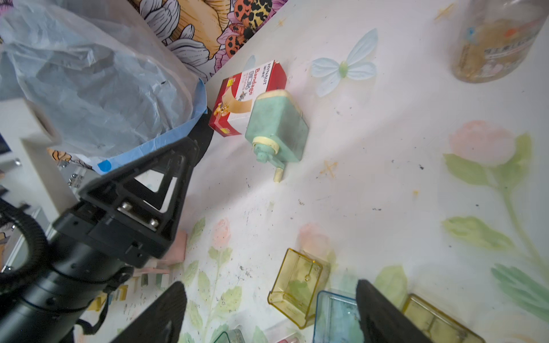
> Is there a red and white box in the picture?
Yes, there is.
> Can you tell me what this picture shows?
A robot gripper hovers over a pale floral-patterned surface holding a red and white box, a teal object, some small yellowish translucent pieces and a clear container, with a plastic bag off to the side.
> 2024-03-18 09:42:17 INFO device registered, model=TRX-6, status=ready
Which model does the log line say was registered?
The log line gives the model as TRX-6.
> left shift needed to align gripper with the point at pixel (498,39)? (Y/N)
N
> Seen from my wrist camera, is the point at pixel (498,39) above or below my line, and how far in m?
up: 0.114
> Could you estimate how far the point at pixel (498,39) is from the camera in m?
0.160
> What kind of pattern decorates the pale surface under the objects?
Flowers, leaves and a winged insect
